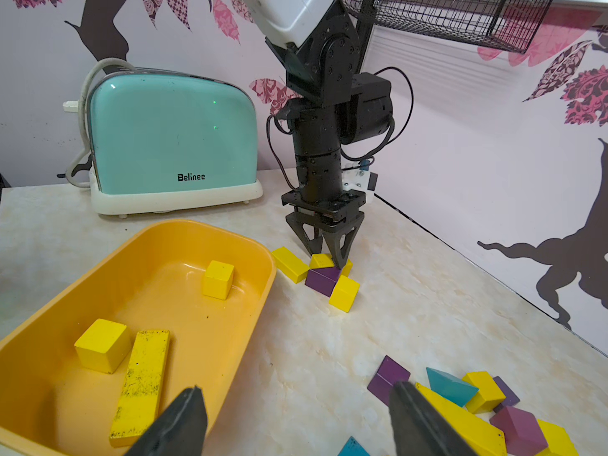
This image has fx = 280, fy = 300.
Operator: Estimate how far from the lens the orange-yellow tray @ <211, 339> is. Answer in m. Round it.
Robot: 0.31m
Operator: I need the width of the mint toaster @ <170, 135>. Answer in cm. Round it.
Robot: 24cm
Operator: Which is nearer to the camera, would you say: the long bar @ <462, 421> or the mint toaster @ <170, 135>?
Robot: the long bar
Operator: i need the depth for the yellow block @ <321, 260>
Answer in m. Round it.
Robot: 0.42m
